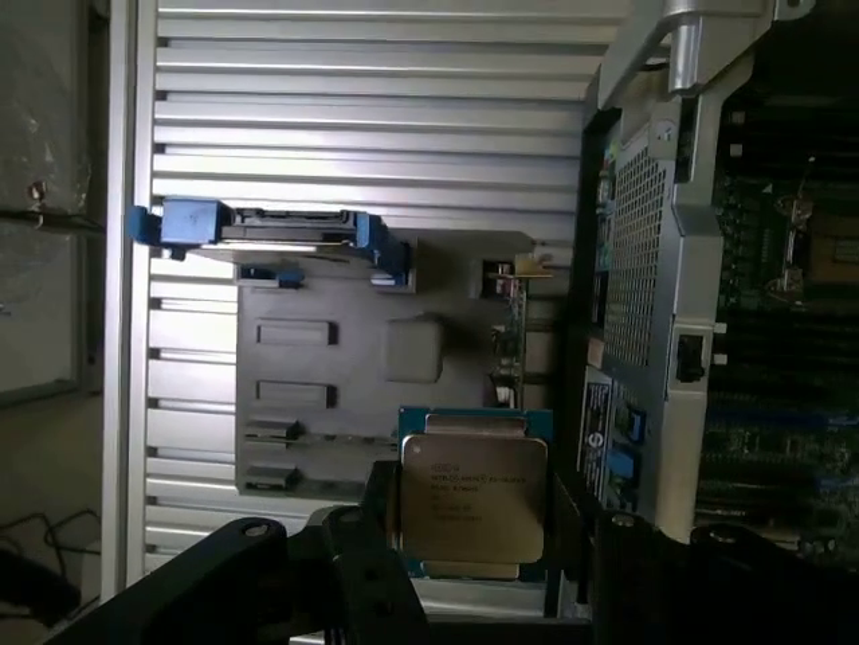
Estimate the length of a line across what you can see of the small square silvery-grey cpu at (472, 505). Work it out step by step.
Real size: about 3.3 cm
Endpoints: (471, 562), (475, 436)
Size in the image = sqrt((475 - 471)^2 + (562 - 436)^2) = 126 px
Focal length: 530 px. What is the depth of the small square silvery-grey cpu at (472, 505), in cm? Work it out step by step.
Depth = focal length * real size / size in the image = 530 * 3.3 / 126 = 13.9 cm
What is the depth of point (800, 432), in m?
0.359
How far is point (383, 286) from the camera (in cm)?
38.4
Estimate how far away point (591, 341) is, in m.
0.359
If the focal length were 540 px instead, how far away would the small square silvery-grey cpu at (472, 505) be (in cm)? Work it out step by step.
Depth = focal length * real size / size in the image = 540 * 3.3 / 126 = 14.1 cm
